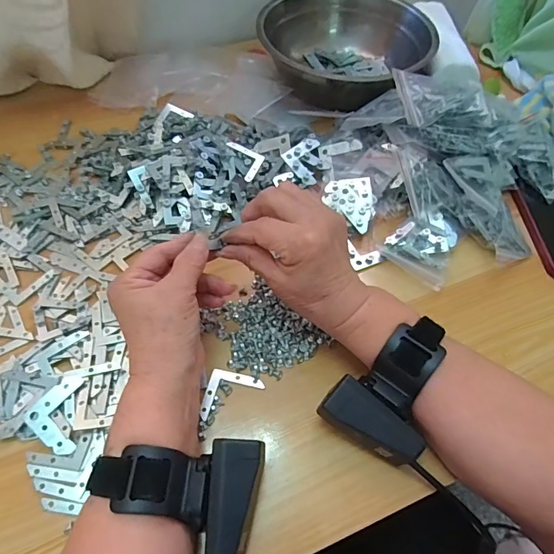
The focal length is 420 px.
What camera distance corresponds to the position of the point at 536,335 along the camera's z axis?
36.0 centimetres

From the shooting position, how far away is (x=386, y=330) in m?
0.29

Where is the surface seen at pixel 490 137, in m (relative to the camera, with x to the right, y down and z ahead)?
(0.213, -0.139, 0.423)

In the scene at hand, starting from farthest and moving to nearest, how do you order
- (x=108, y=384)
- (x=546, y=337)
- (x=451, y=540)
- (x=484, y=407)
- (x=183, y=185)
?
(x=451, y=540)
(x=183, y=185)
(x=546, y=337)
(x=108, y=384)
(x=484, y=407)

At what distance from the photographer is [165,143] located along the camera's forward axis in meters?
0.45

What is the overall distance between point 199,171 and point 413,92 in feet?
0.73

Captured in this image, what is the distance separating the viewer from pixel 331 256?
0.28m

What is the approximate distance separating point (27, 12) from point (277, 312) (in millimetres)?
383

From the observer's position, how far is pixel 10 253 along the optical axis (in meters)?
0.39

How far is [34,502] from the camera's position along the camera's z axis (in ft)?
0.92

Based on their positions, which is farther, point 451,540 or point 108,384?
point 451,540

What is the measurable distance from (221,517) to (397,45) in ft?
1.92

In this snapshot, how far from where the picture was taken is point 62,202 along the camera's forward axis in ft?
1.40

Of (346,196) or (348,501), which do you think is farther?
(346,196)

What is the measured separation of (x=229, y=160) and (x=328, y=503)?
0.33 meters

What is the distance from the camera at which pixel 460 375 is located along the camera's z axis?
0.902 feet

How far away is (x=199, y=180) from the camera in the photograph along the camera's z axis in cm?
41.7

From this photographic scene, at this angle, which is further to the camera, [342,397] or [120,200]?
[120,200]

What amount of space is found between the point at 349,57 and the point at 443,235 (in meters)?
0.34

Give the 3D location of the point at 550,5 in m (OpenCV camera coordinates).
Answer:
(0.323, -0.320, 0.505)

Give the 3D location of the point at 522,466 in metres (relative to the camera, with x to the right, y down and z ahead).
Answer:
(0.148, 0.115, 0.249)

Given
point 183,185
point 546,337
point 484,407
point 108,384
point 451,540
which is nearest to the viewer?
point 484,407

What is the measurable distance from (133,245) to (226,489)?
9.72 inches
